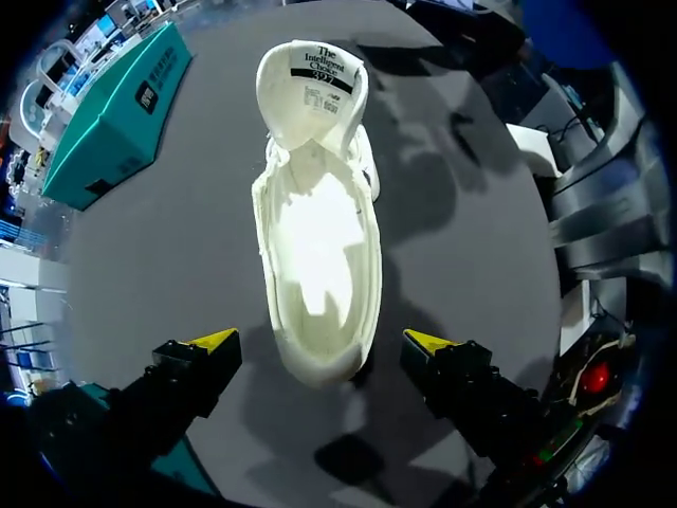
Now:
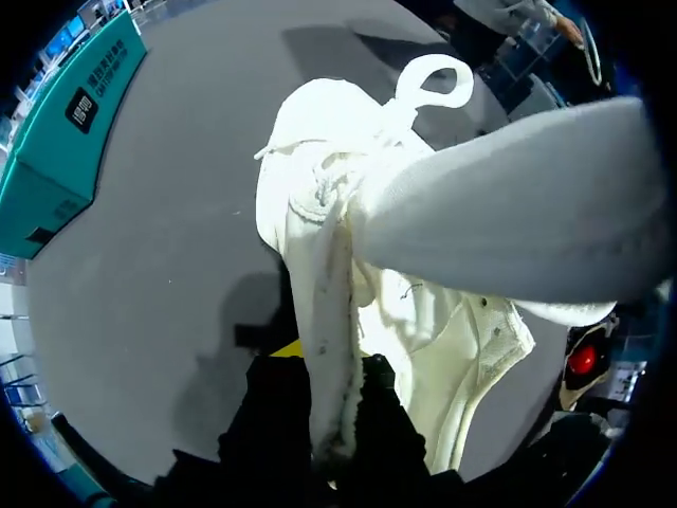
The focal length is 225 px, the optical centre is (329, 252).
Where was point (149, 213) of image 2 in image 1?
[200, 166]
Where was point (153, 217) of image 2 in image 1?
[203, 169]
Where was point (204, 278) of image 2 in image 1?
[234, 204]
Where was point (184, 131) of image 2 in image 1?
[229, 116]
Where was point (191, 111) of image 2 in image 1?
[234, 103]
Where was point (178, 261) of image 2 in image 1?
[217, 194]
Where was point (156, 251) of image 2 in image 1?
[202, 189]
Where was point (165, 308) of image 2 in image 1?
[202, 225]
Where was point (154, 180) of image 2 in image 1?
[206, 146]
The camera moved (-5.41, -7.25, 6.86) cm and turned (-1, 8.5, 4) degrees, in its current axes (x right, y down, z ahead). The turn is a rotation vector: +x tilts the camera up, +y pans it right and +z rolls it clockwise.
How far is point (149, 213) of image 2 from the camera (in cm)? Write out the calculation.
Match in image 1: (200, 166)
Lens distortion: too large to triangulate
Depth by eye ≈ 15.8 cm
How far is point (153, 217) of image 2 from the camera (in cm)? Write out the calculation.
Match in image 1: (203, 169)
Lens distortion: too large to triangulate
Depth by eye ≈ 15.8 cm
